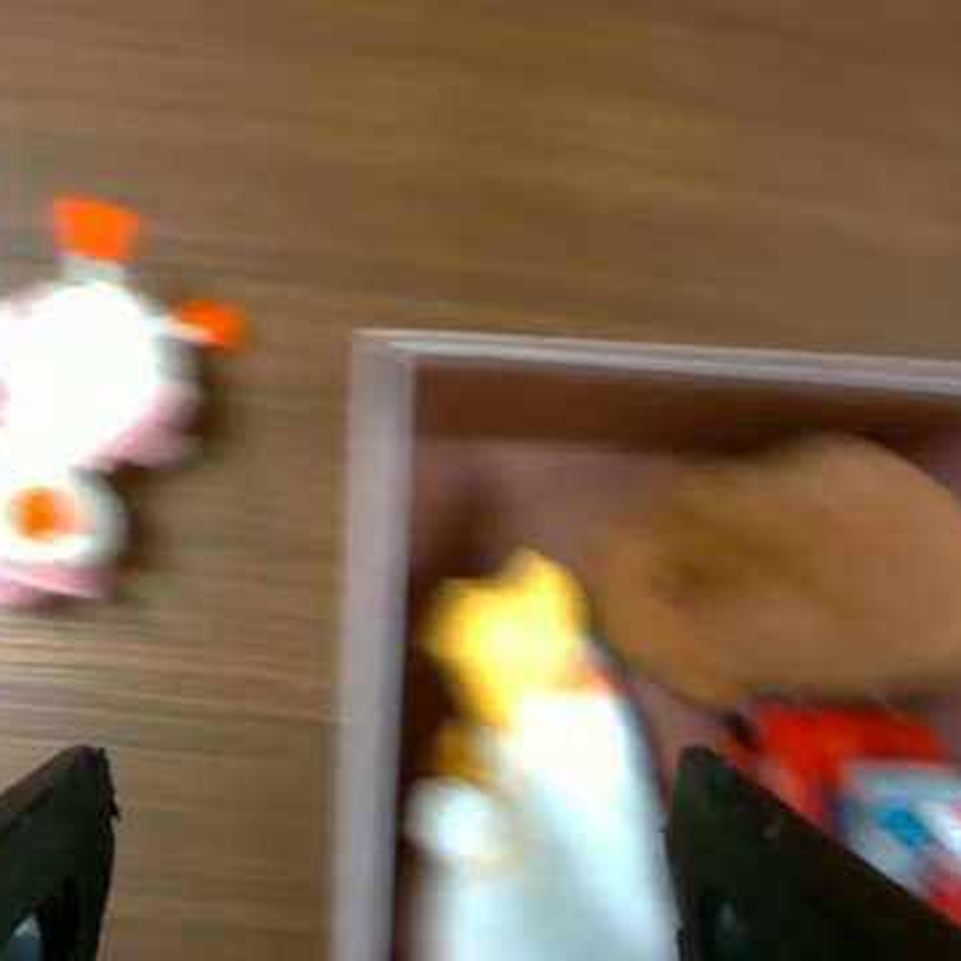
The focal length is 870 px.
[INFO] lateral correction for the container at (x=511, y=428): Right
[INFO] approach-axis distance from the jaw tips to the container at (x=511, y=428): 20 centimeters
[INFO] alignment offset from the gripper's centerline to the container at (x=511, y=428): 4 centimeters right / 4 centimeters down
